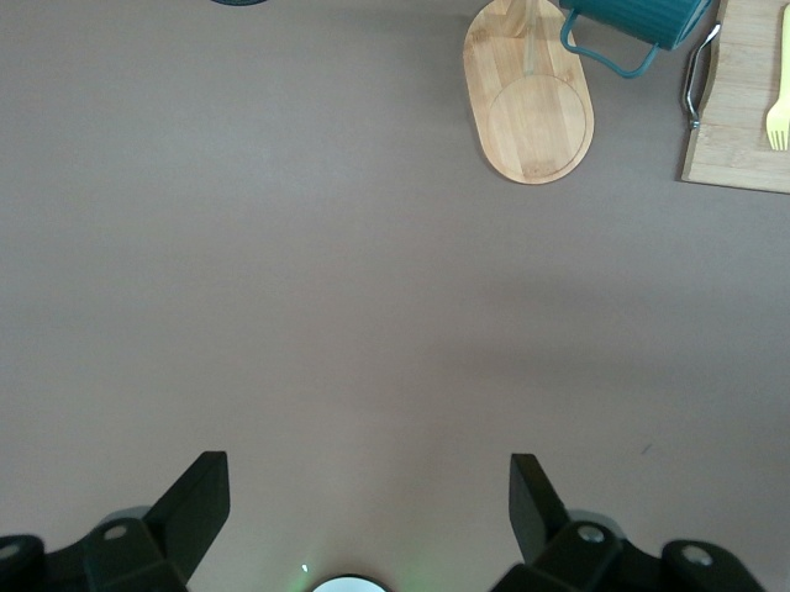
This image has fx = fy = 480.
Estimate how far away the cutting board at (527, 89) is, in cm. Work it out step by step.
Physical size ≈ 13.7 cm
Edge pixels: (470, 102), (583, 77)
Size in the image = sqrt((583 - 470)^2 + (102 - 77)^2) = 116 px
Distance from the camera = focal length * physical size / size in the image = 480 * 13.7 / 116 = 56.7 cm
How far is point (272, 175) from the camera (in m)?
0.607
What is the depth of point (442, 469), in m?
0.672
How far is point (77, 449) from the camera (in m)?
0.685
